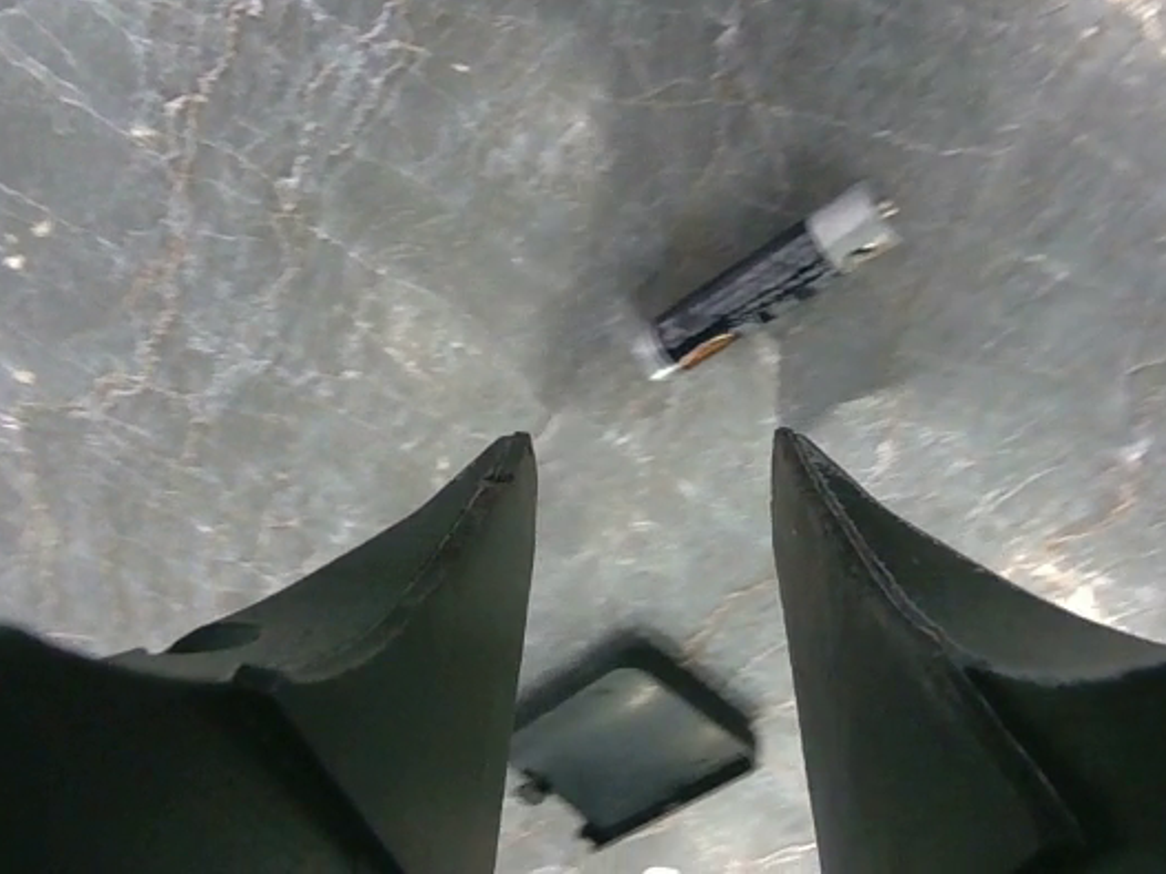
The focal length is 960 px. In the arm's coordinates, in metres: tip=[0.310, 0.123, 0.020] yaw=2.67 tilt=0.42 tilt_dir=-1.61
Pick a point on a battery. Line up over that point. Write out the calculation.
Battery: at (844, 233)
Where the gripper would land: (666, 414)
Error right in the picture ≈ 0.026 m
Error up in the picture ≈ 0.037 m
Picture right, in the arm's axes = (cos(yaw), sin(yaw)) = (cos(2.67), sin(2.67)) = (-0.891, 0.454)
Picture up, in the arm's axes = (-sin(yaw), cos(yaw)) = (-0.454, -0.891)
Move = error right * picture right + error up * picture up = 0.026 * (-0.891, 0.454) + 0.037 * (-0.454, -0.891) = (-0.040, -0.021) m
New position = tip + move = (0.310, 0.123) + (-0.040, -0.021) = (0.270, 0.102) m
Length of the move = sqrt((-0.040)^2 + (-0.021)^2) = 0.045 m
Lined up before the move (within 0.02 m)? 0.045 >= 0.02, so no
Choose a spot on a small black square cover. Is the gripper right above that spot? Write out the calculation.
Small black square cover: at (629, 740)
Where the gripper would land: (666, 414)
Error right in the picture ≈ -0.008 m
Error up in the picture ≈ -0.083 m
Picture right, in the arm's axes = (cos(yaw), sin(yaw)) = (cos(2.67), sin(2.67)) = (-0.891, 0.454)
Picture up, in the arm's axes = (-sin(yaw), cos(yaw)) = (-0.454, -0.891)
Move = error right * picture right + error up * picture up = -0.008 * (-0.891, 0.454) + (-0.083) * (-0.454, -0.891) = (0.045, 0.070) m
New position = tip + move = (0.310, 0.123) + (0.045, 0.070) = (0.355, 0.193) m
Length of the move = sqrt(0.045^2 + 0.070^2) = 0.083 m
Lined up (within 0.02 m)? 0.083 >= 0.02, so no
